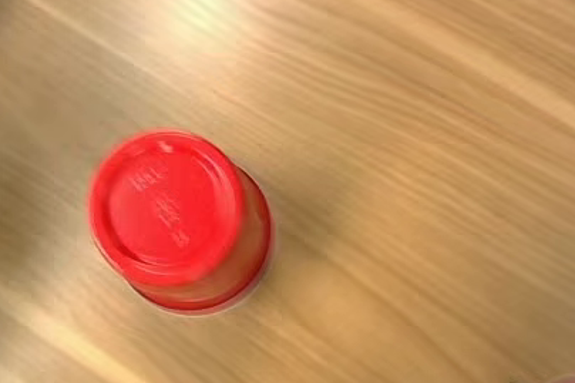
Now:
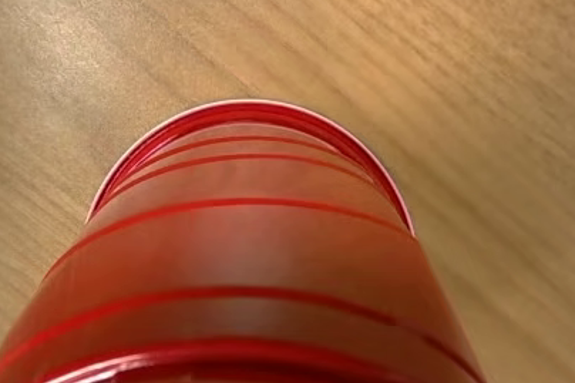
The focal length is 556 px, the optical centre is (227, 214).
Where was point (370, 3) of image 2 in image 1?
[227, 113]
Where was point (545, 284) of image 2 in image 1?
[325, 228]
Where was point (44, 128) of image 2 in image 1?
[88, 176]
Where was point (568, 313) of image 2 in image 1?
[339, 242]
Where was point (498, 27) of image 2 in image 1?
[281, 118]
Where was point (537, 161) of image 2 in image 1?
[309, 172]
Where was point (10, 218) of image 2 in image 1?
[71, 218]
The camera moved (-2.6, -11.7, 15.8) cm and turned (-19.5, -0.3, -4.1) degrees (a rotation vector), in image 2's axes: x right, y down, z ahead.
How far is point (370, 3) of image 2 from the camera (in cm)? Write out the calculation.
In image 1: (227, 113)
Lens distortion: small
Without the rotation = (227, 113) rotated by (19.5, 0.3, 4.1) degrees = (246, -104)
Disparity in x = 246 - 370 = -124 px
Pixels from centre = 246 - 227 = 19 px
Depth = (focal length * move right - pixels from centre * move ahead) / disparity = (556 * (-2.6) - 19 * 15.8) / (-124) = (-1445.6 - 300.2) / (-124) = -1745.8 / (-124) = 14.1 cm
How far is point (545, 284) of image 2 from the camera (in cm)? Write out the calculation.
In image 1: (325, 228)
Lens distortion: small
Without the rotation = (325, 228) rotated by (19.5, 0.3, 4.1) degrees = (339, 41)
Disparity in y = 41 - 284 = -243 px
Pixels from centre = 41 - 214 = -173 px
Depth = (focal length * move down - pixels from centre * move ahead) / disparity = (556 * (-11.7) - (-173) * 15.8) / (-243) = (-6505.2 - (-2733.4)) / (-243) = -3771.8 / (-243) = 15.5 cm
